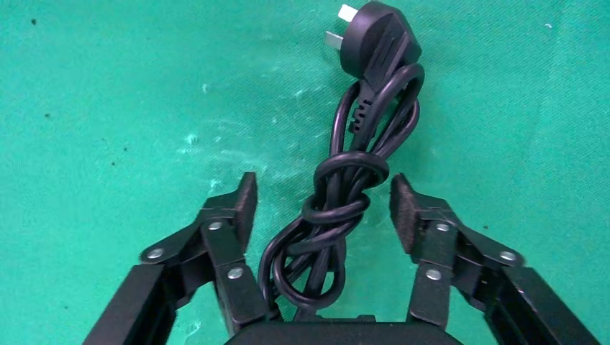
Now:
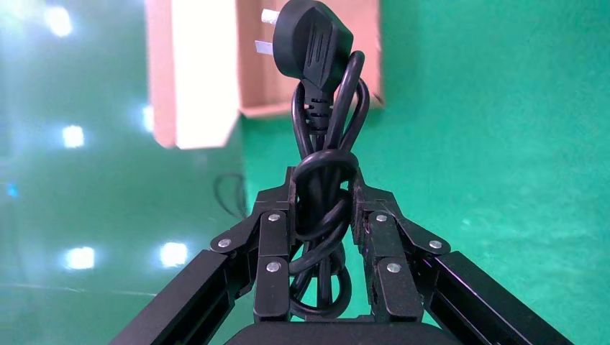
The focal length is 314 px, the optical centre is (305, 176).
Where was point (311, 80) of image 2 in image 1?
moved
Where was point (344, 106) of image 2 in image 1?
moved
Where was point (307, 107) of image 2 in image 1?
moved
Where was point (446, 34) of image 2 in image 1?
out of view
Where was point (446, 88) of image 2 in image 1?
out of view
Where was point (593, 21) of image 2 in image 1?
out of view
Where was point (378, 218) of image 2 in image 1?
on the gripper
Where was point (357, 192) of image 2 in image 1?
on the gripper
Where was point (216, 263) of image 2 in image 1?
on the gripper
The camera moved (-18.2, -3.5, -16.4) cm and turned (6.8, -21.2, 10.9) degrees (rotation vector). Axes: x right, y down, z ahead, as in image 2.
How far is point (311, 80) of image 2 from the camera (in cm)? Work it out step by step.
Match in image 1: it moved, so can't triangulate
Depth by eye ≈ 14.5 cm
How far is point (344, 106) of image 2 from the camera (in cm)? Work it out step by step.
Match in image 1: it moved, so can't triangulate
Depth by eye ≈ 14.2 cm
